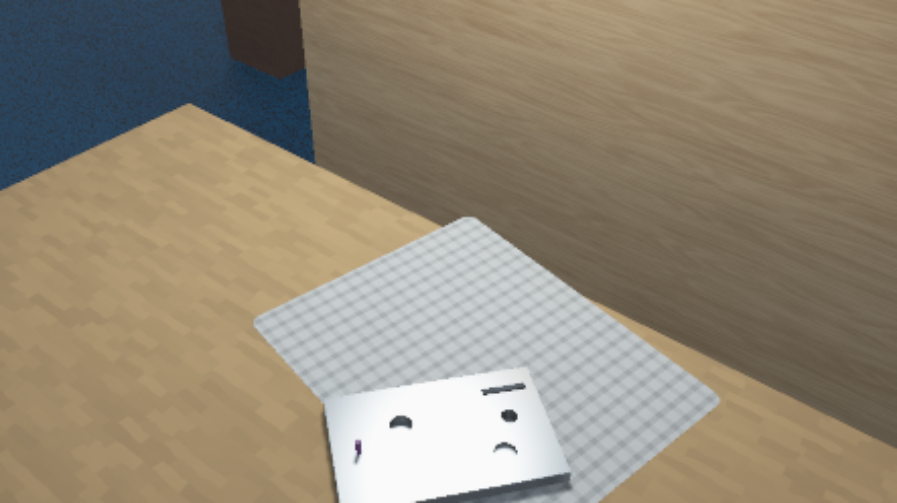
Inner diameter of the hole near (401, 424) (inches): 0.9
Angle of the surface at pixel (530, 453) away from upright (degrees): 90
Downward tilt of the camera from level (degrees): 39
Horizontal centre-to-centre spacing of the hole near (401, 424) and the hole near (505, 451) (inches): 3.8
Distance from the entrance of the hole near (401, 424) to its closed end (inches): 0.4
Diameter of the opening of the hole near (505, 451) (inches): 0.8
